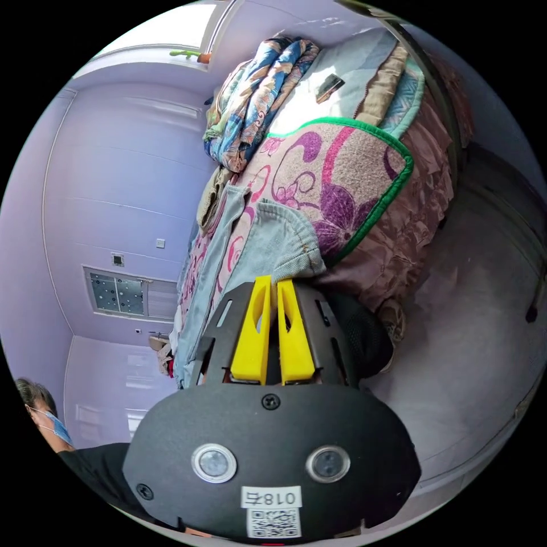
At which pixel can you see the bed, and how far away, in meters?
(364,171), 0.186 meters

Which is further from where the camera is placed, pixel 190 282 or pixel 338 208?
pixel 190 282

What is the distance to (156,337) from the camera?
2378 mm

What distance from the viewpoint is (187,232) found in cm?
171.1

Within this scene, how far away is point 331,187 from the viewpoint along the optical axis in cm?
21.3

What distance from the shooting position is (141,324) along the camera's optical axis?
213.5cm

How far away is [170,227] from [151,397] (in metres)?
2.816

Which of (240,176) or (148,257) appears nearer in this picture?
(240,176)

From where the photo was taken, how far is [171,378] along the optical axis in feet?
7.588

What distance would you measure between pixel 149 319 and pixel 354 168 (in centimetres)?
312.6

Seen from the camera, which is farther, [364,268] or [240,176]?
[240,176]

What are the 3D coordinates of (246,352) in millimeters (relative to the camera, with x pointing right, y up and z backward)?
(-13, -33, -67)

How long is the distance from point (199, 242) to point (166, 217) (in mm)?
947

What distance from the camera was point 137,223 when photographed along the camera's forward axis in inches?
53.84

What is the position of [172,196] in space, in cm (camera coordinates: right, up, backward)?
(-111.4, 88.6, -140.2)

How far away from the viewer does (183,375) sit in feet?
2.379

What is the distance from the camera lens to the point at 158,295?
203.8cm

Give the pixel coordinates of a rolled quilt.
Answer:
(256, 102)

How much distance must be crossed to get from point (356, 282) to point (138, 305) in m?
2.892
